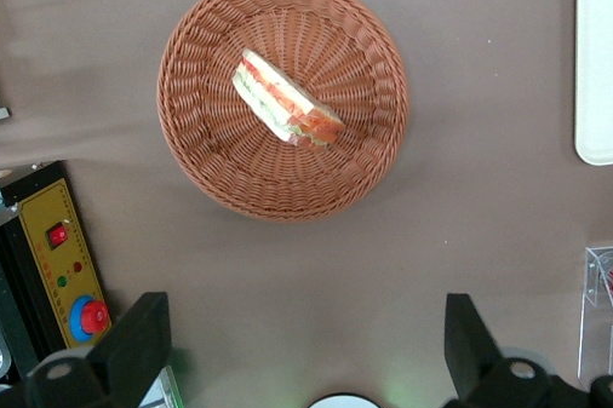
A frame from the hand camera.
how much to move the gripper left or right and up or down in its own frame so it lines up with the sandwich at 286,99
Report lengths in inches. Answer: 1.9 inches left, 2.0 inches up.
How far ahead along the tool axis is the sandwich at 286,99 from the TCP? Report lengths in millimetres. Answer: 340 millimetres.
